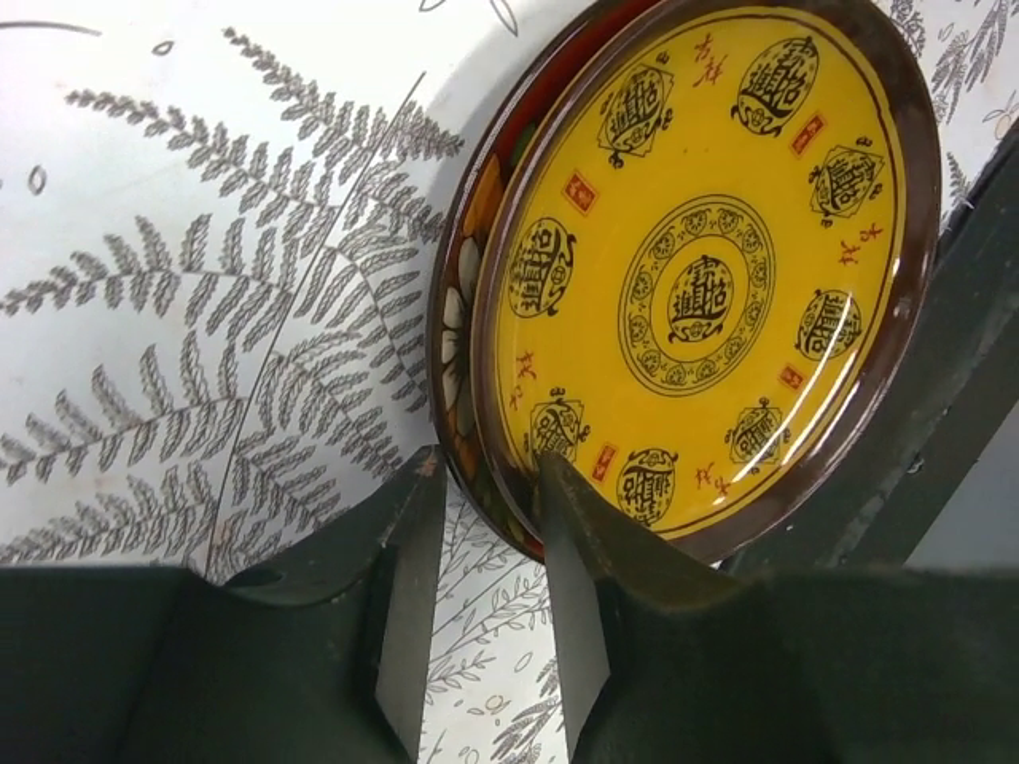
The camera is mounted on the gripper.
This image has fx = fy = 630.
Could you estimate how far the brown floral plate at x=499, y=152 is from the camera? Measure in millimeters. around 121 millimeters
